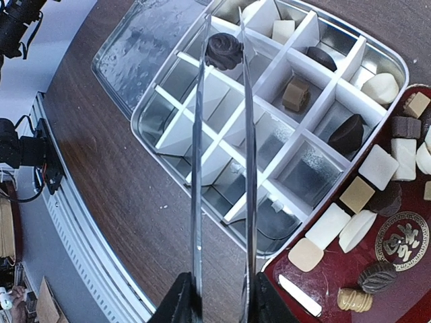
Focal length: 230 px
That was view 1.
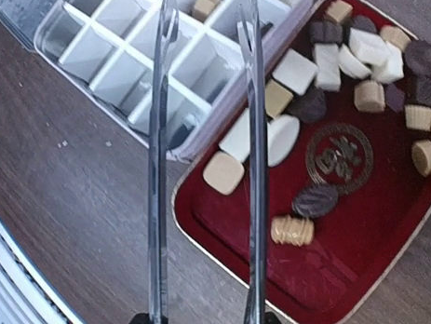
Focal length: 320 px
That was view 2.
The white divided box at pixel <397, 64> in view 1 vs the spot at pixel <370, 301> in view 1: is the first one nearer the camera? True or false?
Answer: true
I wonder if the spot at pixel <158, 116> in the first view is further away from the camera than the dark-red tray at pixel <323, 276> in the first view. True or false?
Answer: true
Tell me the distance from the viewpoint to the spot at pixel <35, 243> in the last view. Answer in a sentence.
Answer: The depth is 28.2 cm.
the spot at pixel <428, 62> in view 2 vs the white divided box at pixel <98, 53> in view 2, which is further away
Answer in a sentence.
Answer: It would be the white divided box at pixel <98, 53> in view 2.
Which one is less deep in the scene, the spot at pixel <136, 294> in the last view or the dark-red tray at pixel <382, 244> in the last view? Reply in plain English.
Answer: Going with the dark-red tray at pixel <382, 244> in the last view.
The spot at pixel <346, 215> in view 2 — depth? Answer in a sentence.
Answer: That's 22.9 cm.
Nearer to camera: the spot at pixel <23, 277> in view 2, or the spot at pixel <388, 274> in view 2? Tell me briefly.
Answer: Looks like the spot at pixel <388, 274> in view 2.
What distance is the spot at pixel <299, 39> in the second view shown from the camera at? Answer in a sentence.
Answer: The camera is 23.2 cm from the spot at pixel <299, 39> in the second view shown.
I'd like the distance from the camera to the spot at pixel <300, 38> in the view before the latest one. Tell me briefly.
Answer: Looks like 15.7 cm.
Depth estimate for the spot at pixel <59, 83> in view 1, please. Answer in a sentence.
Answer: The camera is 41.5 cm from the spot at pixel <59, 83> in view 1.
